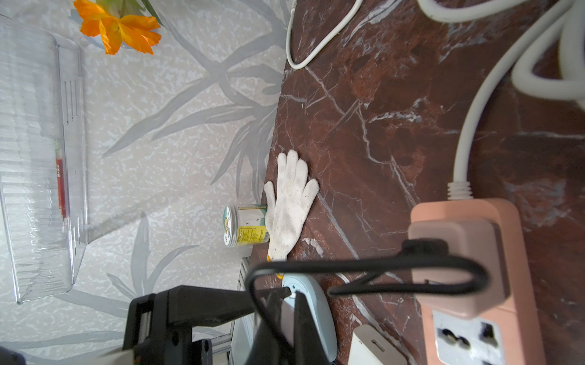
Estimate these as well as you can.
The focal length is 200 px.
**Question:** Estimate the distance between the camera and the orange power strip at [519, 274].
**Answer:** About 11.6 cm

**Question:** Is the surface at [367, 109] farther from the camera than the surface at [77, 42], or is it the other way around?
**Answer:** The surface at [77, 42]

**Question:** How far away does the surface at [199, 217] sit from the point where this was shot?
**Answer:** About 49.9 cm

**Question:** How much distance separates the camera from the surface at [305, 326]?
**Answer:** About 7.2 cm

